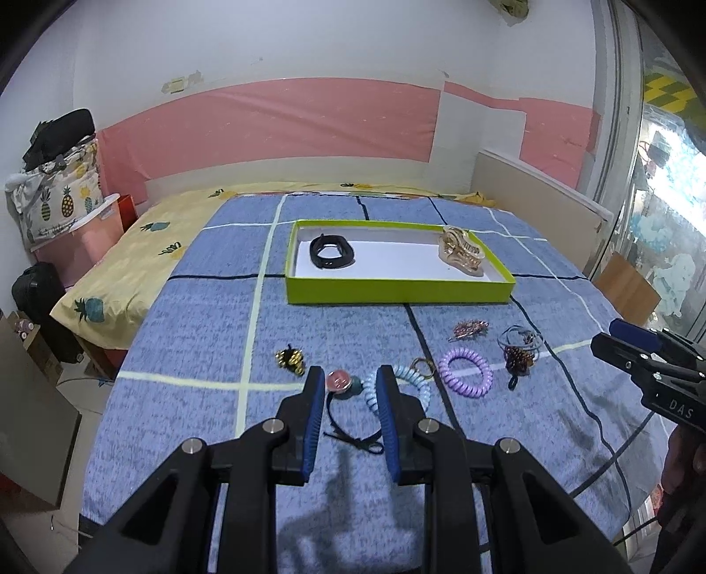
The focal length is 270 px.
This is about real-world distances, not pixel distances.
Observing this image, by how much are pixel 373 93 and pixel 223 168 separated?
0.910 meters

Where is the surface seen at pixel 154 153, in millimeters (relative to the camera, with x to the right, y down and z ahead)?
(-1151, -885, 1109)

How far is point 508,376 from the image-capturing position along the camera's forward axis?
0.222 metres

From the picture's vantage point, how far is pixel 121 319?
618mm

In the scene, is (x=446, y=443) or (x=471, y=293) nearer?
(x=446, y=443)

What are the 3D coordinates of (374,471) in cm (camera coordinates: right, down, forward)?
(1.7, 11.2, 15.5)

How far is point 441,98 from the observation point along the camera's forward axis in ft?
3.645

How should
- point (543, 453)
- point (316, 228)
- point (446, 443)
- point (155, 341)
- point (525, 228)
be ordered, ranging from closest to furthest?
point (446, 443) < point (543, 453) < point (155, 341) < point (316, 228) < point (525, 228)

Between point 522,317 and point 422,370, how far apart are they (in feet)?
0.570

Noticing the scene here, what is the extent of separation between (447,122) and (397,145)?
33.1 centimetres

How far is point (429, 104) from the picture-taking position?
1140 mm

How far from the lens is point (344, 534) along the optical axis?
118 millimetres

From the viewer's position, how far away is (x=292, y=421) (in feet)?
0.265

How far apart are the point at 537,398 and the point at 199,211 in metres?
1.402

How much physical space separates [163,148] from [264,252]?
57.91 inches

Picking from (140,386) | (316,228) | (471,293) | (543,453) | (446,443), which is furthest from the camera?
(316,228)

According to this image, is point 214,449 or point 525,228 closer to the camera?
point 214,449

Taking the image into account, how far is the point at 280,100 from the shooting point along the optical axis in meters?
1.077

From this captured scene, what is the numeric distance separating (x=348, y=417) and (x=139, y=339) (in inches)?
8.82

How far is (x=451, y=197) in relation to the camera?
142.0cm

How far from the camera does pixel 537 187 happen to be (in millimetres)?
906

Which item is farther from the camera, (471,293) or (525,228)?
(525,228)

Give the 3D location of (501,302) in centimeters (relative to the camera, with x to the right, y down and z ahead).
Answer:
(19.7, -0.1, 31.1)
